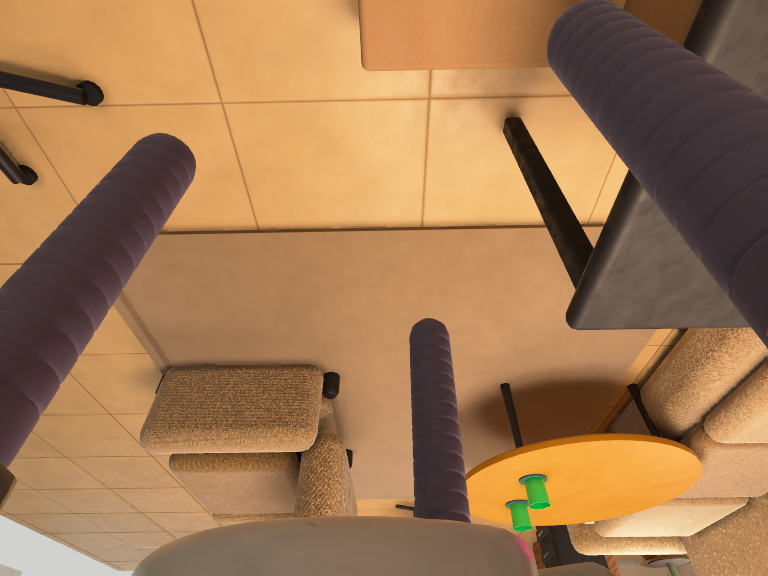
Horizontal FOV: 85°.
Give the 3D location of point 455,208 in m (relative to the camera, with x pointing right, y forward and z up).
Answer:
(0.251, 1.465, 0.279)

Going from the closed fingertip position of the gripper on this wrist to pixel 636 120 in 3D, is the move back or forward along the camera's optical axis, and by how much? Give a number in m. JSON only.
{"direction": "back", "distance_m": 0.075}

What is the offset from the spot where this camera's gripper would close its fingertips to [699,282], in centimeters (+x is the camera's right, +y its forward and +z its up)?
(49.3, 51.6, -2.1)

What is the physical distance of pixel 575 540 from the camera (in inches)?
120.24

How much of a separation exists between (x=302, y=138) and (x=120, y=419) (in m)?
2.237

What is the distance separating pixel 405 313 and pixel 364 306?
0.183 meters

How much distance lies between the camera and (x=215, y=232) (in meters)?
1.512

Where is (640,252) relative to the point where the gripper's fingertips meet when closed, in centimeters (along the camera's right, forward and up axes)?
(37.4, 47.1, 2.2)

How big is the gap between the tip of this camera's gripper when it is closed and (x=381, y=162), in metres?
1.257

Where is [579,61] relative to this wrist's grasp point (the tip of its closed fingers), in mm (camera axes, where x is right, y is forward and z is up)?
(37, -56, 14)

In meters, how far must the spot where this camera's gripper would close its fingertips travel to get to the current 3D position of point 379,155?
1.246

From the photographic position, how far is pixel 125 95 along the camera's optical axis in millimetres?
1187

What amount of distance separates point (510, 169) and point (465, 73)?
347 millimetres

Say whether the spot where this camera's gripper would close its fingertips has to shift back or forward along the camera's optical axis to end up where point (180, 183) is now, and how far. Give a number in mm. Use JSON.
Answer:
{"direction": "back", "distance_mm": 23}

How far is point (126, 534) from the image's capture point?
13.983 feet

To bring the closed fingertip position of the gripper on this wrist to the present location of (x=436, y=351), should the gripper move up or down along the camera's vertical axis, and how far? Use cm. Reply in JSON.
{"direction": "down", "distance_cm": 5.5}

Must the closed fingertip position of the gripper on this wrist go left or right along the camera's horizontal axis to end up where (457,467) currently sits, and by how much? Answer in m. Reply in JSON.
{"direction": "right", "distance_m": 0.022}

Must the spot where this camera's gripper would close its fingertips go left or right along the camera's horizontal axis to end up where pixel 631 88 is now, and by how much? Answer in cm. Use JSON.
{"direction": "right", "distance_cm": 3.8}

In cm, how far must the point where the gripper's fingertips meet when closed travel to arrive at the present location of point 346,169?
127.4

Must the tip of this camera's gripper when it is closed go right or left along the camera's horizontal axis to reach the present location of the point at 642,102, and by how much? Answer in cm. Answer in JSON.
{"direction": "right", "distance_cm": 3.8}
